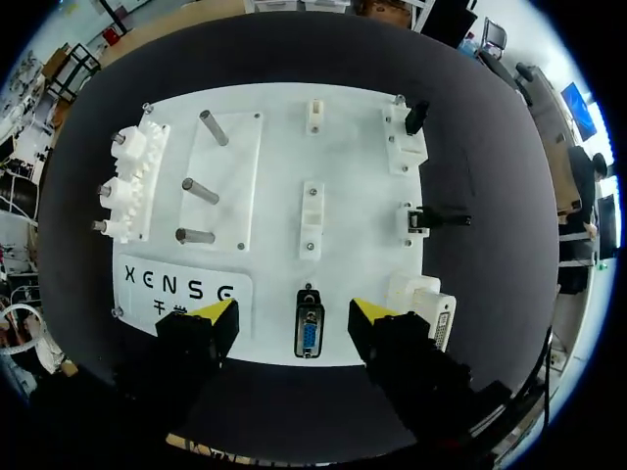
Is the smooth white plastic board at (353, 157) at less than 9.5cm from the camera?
no
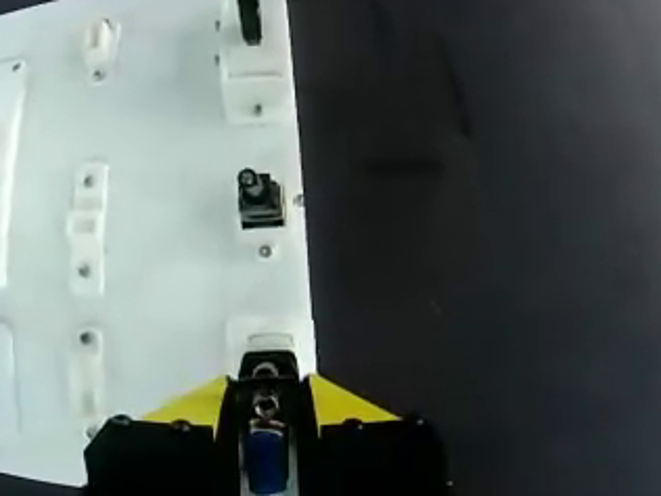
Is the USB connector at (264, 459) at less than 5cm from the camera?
no
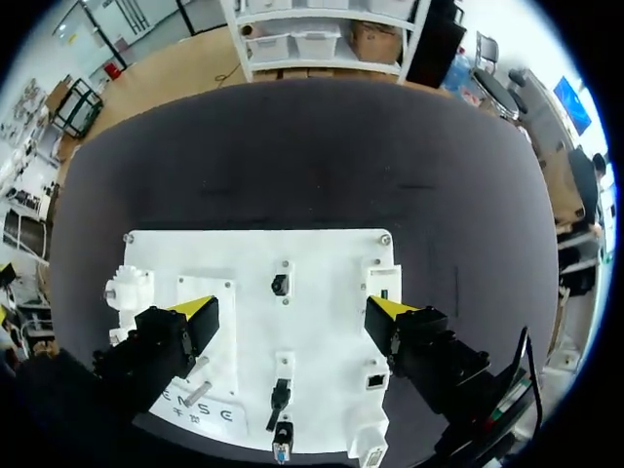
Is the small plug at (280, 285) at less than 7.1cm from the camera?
no
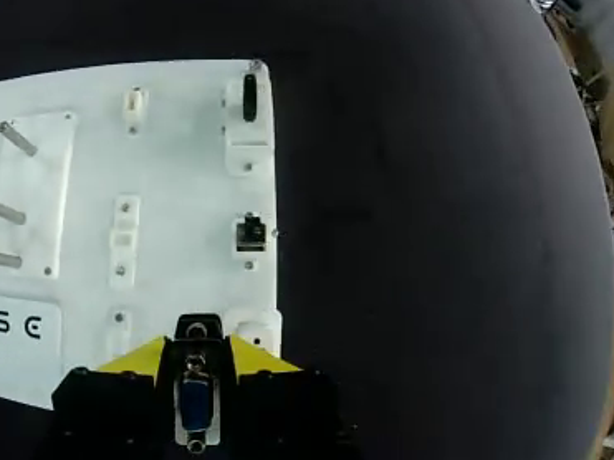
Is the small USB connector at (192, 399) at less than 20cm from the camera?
yes
